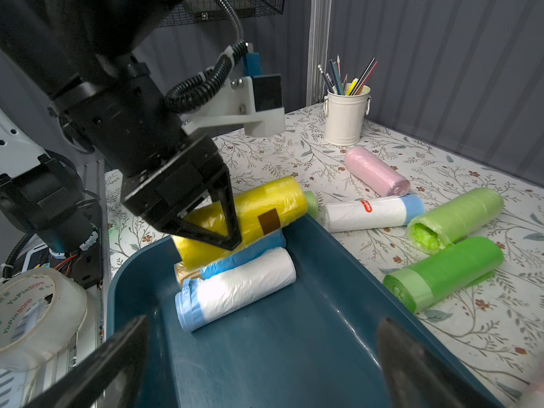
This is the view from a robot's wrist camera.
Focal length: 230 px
<question>Give the depth of the surface at column 522, row 395 relative to the camera.
Options: 1065 millimeters | 491 millimeters | 2312 millimeters | 226 millimeters</question>
<answer>226 millimeters</answer>
<question>From the viewpoint of this shot, is the surface at column 330, row 94 under 200 millimeters away?
Options: No | Yes</question>
<answer>No</answer>
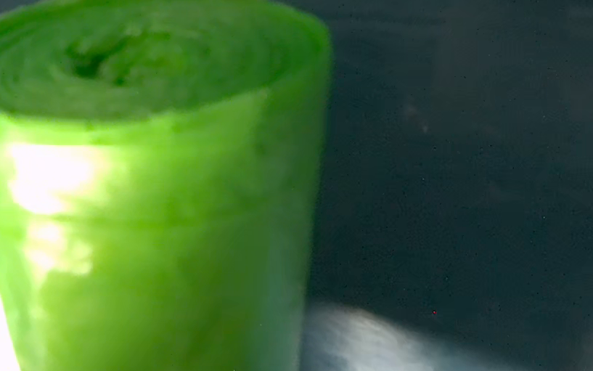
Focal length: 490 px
<question>Give the depth of the surface at column 475, row 150 relative to the camera.
Options: 299 millimeters | 101 millimeters | 59 millimeters | 174 millimeters</question>
<answer>101 millimeters</answer>
<question>From the viewpoint of this shot, is the surface at column 509, row 188 under 200 millimeters away?
Options: Yes | No</question>
<answer>Yes</answer>
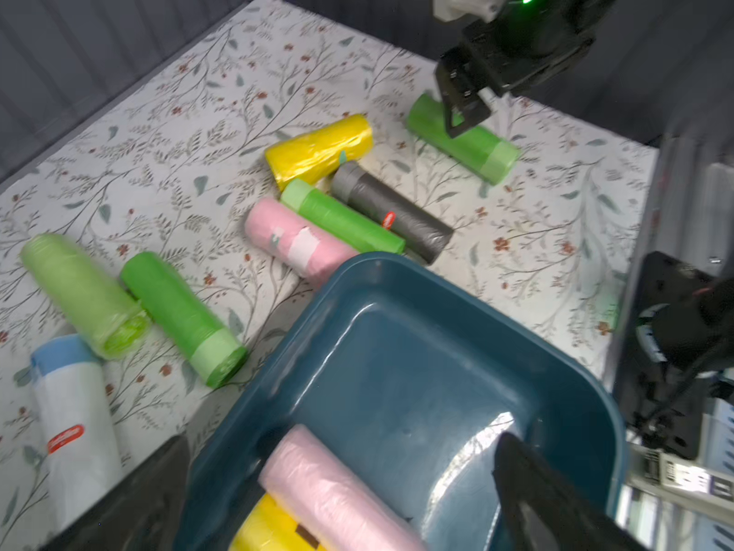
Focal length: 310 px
<question>Give the depth of the surface at column 340, row 259 relative to the camera.
Options: 304 millimeters | 179 millimeters</question>
<answer>304 millimeters</answer>
<question>From the viewpoint of this shot, is the surface at column 430, row 35 under 220 millimeters away?
Options: No | Yes</question>
<answer>No</answer>
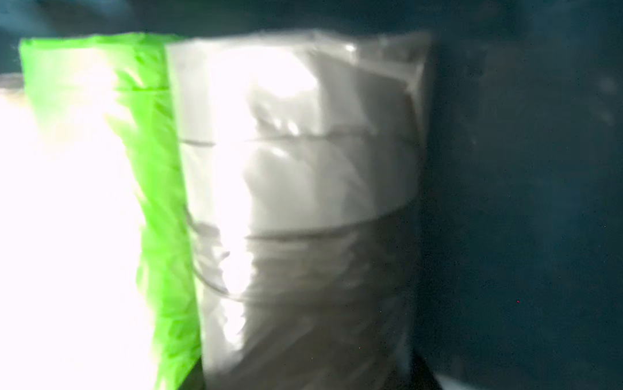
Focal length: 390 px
<question>Give the depth of the surface at column 96, row 213 relative to the camera.
Options: 140 millimeters | 81 millimeters</question>
<answer>81 millimeters</answer>
<question>From the viewpoint of this shot, is the surface at column 517, row 100 under 45 millimeters away?
Options: Yes | No</question>
<answer>No</answer>
